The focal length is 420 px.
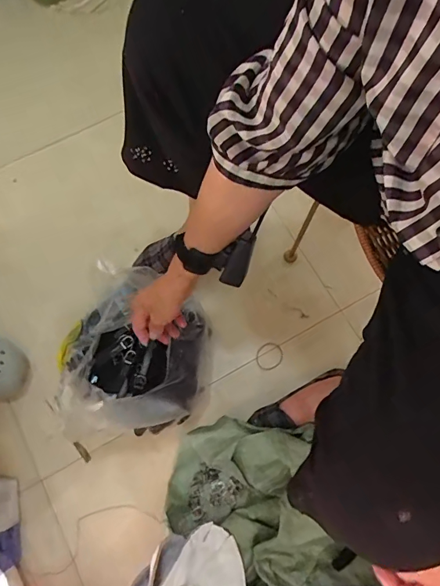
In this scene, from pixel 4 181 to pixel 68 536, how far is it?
2.212 feet

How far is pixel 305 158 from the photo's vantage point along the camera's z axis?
1.245 feet

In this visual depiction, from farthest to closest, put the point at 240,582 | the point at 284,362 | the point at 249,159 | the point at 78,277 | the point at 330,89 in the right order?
the point at 78,277 > the point at 284,362 > the point at 240,582 > the point at 249,159 > the point at 330,89

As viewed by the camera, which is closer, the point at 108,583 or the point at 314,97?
the point at 314,97

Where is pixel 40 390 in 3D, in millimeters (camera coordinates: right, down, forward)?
(-323, 176, 748)

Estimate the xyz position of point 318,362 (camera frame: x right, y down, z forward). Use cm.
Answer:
(17.9, 12.6, 75.8)

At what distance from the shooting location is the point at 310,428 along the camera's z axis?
2.136 ft

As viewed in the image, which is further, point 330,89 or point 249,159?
point 249,159

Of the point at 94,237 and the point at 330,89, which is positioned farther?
the point at 94,237

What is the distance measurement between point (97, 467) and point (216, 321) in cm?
32.5

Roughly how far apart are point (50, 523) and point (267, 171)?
25.78 inches

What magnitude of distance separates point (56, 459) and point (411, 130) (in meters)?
0.715

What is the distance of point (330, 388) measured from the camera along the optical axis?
2.175ft

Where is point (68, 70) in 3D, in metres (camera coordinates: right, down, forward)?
(-0.366, -0.537, 1.005)

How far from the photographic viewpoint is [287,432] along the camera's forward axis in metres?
0.652

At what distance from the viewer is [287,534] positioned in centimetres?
60.4

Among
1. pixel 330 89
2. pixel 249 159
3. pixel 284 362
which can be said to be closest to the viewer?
pixel 330 89

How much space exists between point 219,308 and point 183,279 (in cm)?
24.7

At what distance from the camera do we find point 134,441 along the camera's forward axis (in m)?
0.721

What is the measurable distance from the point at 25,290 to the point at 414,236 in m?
0.716

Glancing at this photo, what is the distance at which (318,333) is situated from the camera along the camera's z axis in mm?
769

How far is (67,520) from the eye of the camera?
0.687m

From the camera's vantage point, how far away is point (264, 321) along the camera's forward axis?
77.7 centimetres
